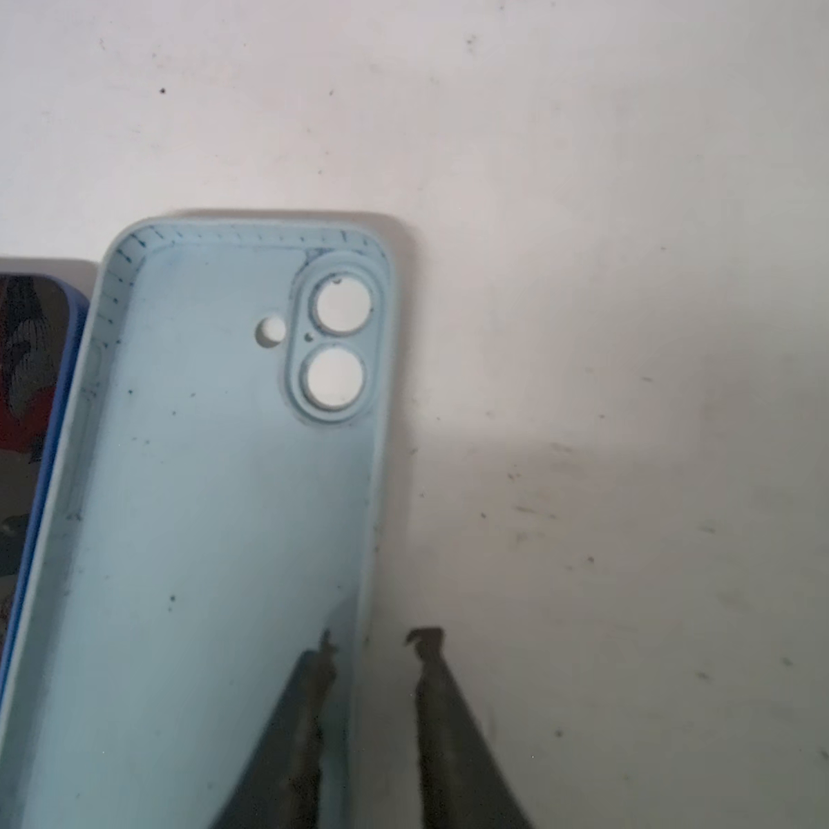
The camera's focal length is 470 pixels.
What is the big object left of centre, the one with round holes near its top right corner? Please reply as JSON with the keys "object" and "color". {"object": "phone case", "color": "light blue"}
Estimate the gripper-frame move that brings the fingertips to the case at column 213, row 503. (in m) 0.036 to the left, 0.019 up and 0.028 forward
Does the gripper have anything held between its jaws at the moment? No, the two dark jaws are open with nothing gripped between them.
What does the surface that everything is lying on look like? It is a plain whitish surface with small dark specks and smudges scattered over it.
